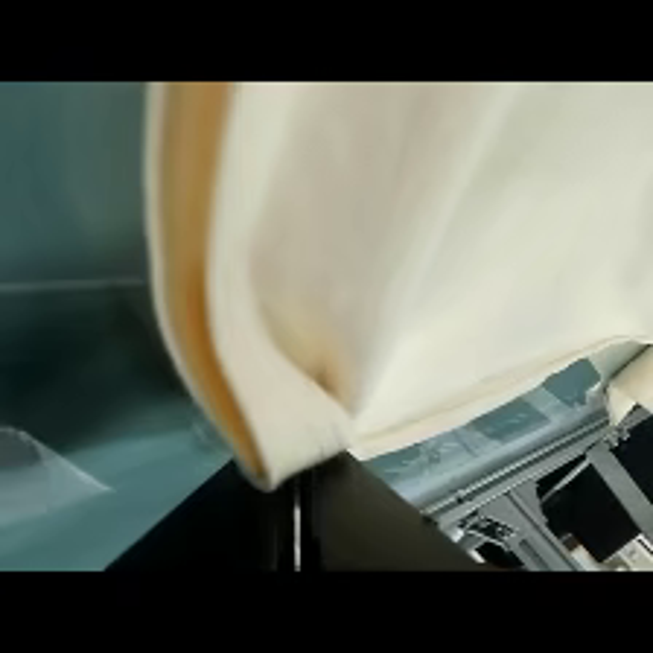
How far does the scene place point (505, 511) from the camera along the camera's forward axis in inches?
18.02
